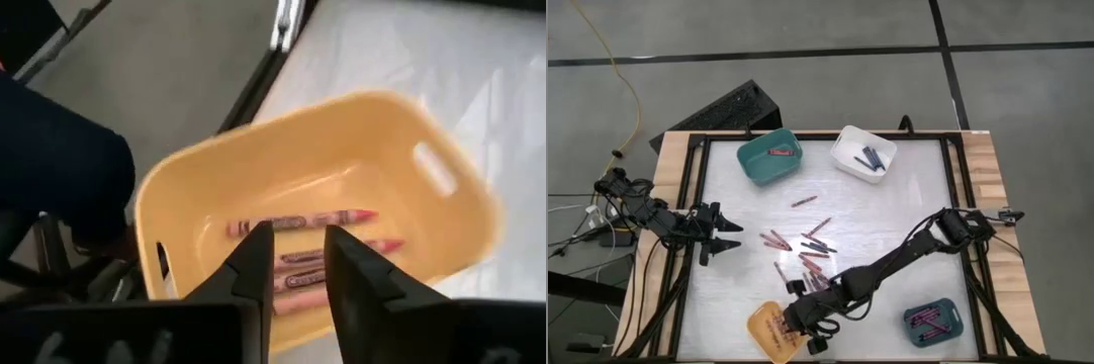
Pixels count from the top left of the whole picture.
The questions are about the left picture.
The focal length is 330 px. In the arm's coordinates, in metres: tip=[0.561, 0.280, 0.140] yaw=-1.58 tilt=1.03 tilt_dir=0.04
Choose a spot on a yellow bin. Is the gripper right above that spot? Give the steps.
Yellow bin: at (195, 166)
Spot straight below the gripper: (300, 318)
Gap right in the picture: about -0.052 m
Gap up in the picture: about 0.064 m
Picture right, in the arm's axes = (cos(yaw), sin(yaw)) = (cos(-1.58), sin(-1.58)) = (-0.009, -1.000)
Picture up, in the arm's axes = (-sin(yaw), cos(yaw)) = (1.000, -0.009)
Move = gap right * picture right + gap up * picture up = -0.052 * (-0.009, -1.000) + 0.064 * (1.000, -0.009) = (0.064, 0.051) m
New position = tip + move = (0.561, 0.280) + (0.064, 0.051) = (0.625, 0.331) m
Distance to move = sqrt(0.064^2 + 0.051^2) = 0.082 m
Lined up (within 0.02 m)? 0.082 >= 0.02, so no
